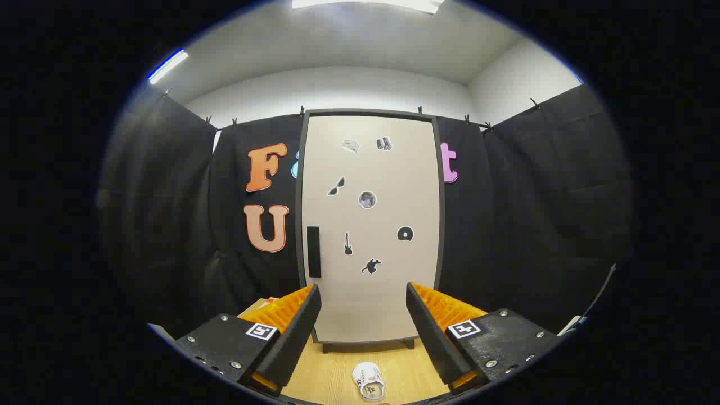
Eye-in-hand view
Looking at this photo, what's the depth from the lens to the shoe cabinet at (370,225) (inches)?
17.0in
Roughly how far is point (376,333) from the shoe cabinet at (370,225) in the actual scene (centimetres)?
37.6cm
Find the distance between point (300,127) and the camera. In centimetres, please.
98.1cm
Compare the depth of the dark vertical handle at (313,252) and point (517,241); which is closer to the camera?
the dark vertical handle at (313,252)
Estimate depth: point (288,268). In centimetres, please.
94.7cm
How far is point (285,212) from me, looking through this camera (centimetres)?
95.1cm
